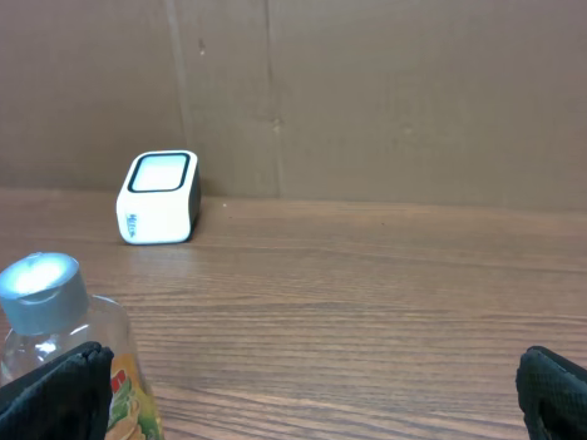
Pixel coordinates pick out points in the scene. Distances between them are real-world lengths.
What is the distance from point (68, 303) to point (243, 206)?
1.474 ft

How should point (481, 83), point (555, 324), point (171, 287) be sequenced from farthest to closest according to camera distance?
point (481, 83)
point (171, 287)
point (555, 324)

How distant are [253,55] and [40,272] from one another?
1.533 ft

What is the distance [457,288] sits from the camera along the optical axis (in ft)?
1.370

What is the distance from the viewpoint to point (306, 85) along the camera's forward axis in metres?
0.577

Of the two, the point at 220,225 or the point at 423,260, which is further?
the point at 220,225

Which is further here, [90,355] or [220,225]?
[220,225]

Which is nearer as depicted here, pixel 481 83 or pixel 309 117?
pixel 481 83

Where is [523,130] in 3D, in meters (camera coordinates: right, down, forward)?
(0.318, -0.123, 0.536)

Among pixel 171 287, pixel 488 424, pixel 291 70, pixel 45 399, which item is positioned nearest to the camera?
pixel 45 399

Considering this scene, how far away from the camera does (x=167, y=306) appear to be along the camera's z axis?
0.420 metres

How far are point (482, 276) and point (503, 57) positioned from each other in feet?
0.954

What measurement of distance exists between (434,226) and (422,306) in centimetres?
18.1

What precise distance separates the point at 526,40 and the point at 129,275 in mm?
563

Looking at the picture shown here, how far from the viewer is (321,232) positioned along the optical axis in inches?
21.42

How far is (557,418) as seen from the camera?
0.252ft

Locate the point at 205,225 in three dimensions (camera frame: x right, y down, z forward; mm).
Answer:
(-123, 7, 586)

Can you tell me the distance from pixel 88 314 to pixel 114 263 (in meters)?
0.323

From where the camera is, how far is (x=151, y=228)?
0.528m

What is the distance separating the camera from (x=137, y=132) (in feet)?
2.190

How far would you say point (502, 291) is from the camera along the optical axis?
1.339 feet

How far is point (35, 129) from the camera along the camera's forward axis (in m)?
0.710

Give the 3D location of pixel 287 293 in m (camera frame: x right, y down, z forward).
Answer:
(-0.005, 0.077, 0.427)
